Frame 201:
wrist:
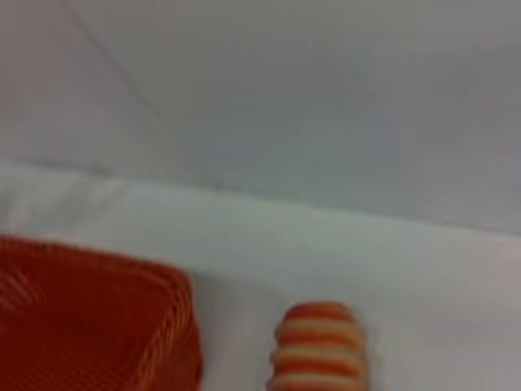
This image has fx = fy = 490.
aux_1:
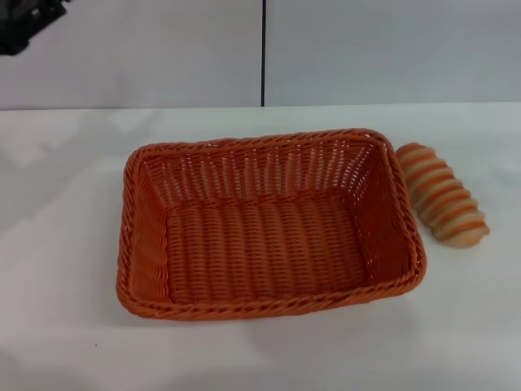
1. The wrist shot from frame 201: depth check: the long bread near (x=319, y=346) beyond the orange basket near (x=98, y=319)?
No.
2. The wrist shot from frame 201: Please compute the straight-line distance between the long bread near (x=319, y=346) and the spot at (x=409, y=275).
Looks like 10.0 cm.
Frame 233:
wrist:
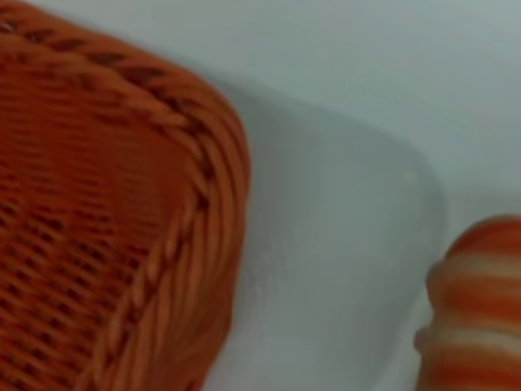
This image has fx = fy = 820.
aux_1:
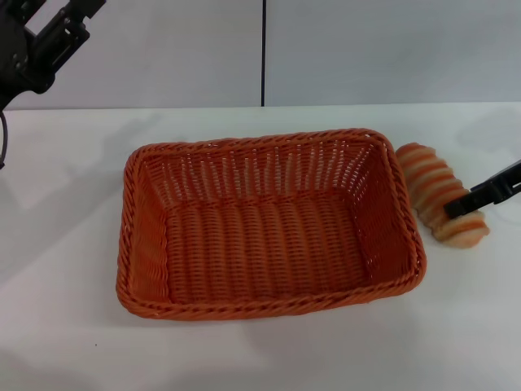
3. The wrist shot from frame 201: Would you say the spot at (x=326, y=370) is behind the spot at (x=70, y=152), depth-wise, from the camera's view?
No.
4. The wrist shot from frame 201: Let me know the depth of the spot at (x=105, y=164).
It's about 58.2 cm away.
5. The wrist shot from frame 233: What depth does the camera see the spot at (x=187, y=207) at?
Around 18.4 cm.
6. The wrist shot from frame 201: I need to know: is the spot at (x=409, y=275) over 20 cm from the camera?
Yes.
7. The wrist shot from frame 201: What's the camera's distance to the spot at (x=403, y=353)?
Roughly 33.6 cm.
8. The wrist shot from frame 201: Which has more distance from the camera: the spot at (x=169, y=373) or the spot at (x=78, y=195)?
The spot at (x=78, y=195) is farther.
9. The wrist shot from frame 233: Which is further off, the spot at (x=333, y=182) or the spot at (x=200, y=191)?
Farther: the spot at (x=333, y=182)
